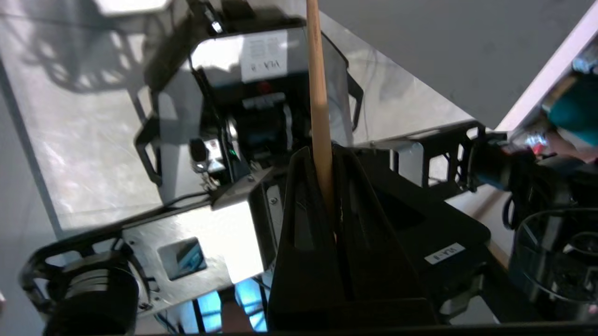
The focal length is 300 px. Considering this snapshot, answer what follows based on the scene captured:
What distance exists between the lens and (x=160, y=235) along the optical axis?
0.406 meters

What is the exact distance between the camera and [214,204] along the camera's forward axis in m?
0.416

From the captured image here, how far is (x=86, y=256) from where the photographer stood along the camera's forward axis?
0.384m

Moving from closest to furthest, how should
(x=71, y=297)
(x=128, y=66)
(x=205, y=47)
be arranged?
(x=71, y=297) < (x=205, y=47) < (x=128, y=66)

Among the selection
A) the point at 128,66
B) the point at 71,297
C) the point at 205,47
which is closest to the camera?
the point at 71,297

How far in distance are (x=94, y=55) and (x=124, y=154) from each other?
296 millimetres

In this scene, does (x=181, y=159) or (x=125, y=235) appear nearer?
(x=125, y=235)

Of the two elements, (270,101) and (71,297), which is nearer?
(71,297)

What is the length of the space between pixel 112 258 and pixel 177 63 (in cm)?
37.8

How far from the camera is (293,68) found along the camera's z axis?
0.661 meters

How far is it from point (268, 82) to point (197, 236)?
0.380 m

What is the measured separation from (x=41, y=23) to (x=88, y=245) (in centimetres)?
58.8

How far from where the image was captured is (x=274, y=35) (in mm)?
607

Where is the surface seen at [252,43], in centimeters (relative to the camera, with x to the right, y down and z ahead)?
(-9.3, -25.5, 60.2)

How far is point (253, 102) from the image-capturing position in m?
0.679

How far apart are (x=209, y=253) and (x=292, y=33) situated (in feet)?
1.489

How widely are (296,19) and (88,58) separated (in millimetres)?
510

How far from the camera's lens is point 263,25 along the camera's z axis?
2.048 feet

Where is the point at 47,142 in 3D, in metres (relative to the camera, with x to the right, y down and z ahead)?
(-0.679, -0.081, 0.815)

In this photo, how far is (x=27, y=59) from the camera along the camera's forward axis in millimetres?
693

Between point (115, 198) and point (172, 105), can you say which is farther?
point (115, 198)

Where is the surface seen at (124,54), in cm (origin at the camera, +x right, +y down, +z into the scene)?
(-43.3, -29.2, 74.8)

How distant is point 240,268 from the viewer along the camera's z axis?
0.452 meters
